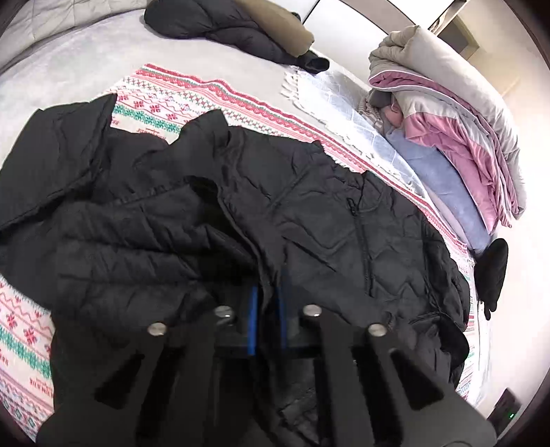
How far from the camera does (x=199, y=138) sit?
0.534 feet

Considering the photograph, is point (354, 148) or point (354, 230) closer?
point (354, 230)

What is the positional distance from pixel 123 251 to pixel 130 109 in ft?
0.59

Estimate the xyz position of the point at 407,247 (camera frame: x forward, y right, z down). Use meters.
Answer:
(0.305, 0.219, 0.041)

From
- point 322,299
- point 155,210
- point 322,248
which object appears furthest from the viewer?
point 322,248

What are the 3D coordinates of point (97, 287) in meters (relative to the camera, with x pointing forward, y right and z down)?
(0.103, -0.119, 0.044)

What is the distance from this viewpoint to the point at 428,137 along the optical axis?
0.43m

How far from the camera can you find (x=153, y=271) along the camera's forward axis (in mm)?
126

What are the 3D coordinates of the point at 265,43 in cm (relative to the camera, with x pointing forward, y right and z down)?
(40.6, -1.9, -46.0)

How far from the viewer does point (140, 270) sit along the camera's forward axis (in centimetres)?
12.1

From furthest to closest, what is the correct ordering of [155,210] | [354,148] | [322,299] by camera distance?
[354,148], [322,299], [155,210]

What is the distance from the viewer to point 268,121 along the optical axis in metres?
0.29

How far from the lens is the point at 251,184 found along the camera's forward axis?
0.675 feet

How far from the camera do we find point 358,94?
0.65 m

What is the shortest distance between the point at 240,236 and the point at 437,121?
0.58 m

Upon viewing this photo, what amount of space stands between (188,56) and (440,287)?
611 mm

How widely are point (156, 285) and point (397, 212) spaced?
0.37 meters

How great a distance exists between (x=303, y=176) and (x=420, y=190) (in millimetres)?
442

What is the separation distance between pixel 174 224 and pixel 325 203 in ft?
0.56

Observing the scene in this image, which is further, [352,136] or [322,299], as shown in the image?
[352,136]

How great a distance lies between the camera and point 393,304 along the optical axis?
232 mm

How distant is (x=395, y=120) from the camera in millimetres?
462

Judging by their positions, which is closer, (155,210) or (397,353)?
(397,353)
